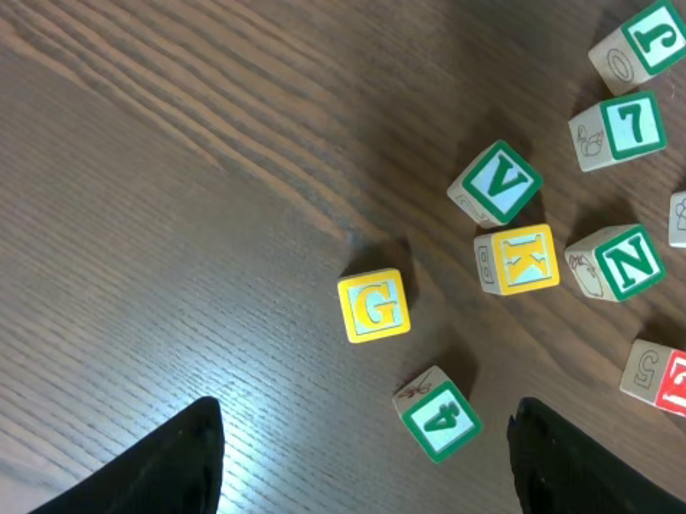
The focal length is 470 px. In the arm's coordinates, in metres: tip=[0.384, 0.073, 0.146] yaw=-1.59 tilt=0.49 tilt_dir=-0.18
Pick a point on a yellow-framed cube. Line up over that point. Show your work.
Yellow-framed cube: at (371, 292)
Going straight down, the gripper lands at: (336, 330)
Error right in the picture ≈ 0.015 m
Error up in the picture ≈ 0.022 m
Picture right, in the arm's axes = (cos(yaw), sin(yaw)) = (cos(-1.59), sin(-1.59)) = (-0.019, -1.000)
Picture up, in the arm's axes = (-sin(yaw), cos(yaw)) = (1.000, -0.019)
Move = error right * picture right + error up * picture up = 0.015 * (-0.019, -1.000) + 0.022 * (1.000, -0.019) = (0.022, -0.015) m
New position = tip + move = (0.384, 0.073) + (0.022, -0.015) = (0.406, 0.058) m
Distance to move = sqrt(0.022^2 + (-0.015)^2) = 0.027 m
Lined up to begin with (within 0.02 m)? 0.027 >= 0.02, so no
